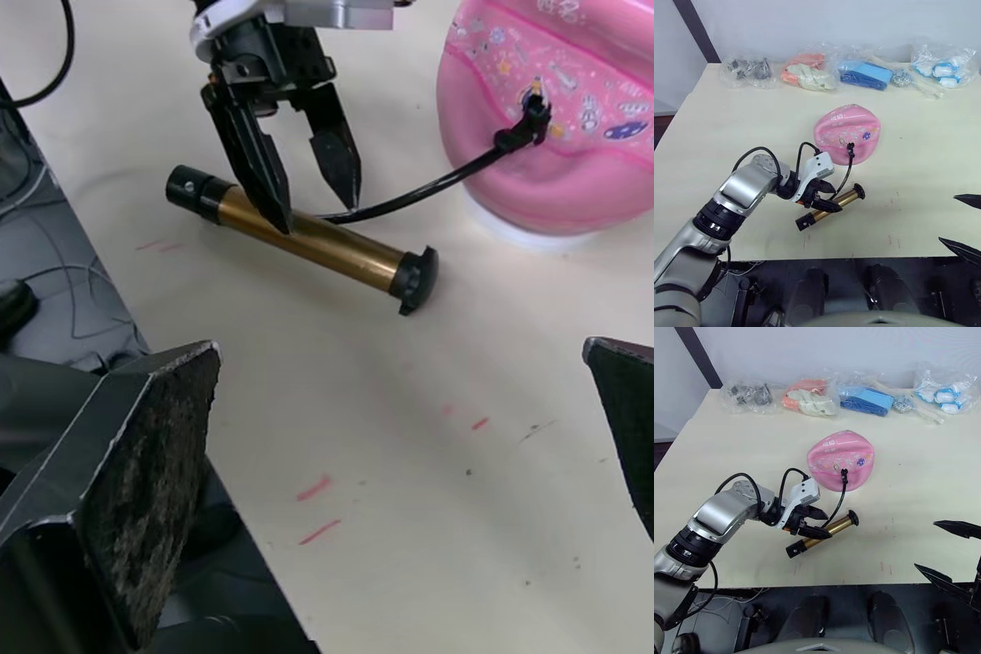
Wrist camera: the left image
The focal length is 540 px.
From the camera, how far is the pump located at (x=305, y=237)?
1. 67 centimeters 2. 135 centimeters 3. 33 centimeters
3. 33 centimeters
the depth at pixel (x=550, y=221)?
1. 33 centimeters 2. 17 centimeters 3. 23 centimeters 4. 12 centimeters
1. 33 centimeters
Need to know if pixel (x=359, y=365) is further from the camera than pixel (x=9, y=331).
1. Yes 2. No
2. No
Compared with pixel (x=482, y=399), is pixel (x=145, y=623) closer to the camera?
1. Yes 2. No
1. Yes
I'd like to know the distance between the pump located at (x=305, y=237) and pixel (x=145, y=623).
1. 118 centimeters 2. 28 centimeters 3. 46 centimeters 4. 73 centimeters
2. 28 centimeters
How much distance separates the camera from pixel (x=403, y=622)?
1. 14 centimeters 2. 24 centimeters
2. 24 centimeters
How far from the camera would you say pixel (x=577, y=120) is?
1. 115 centimeters 2. 75 centimeters 3. 32 centimeters 4. 49 centimeters
3. 32 centimeters
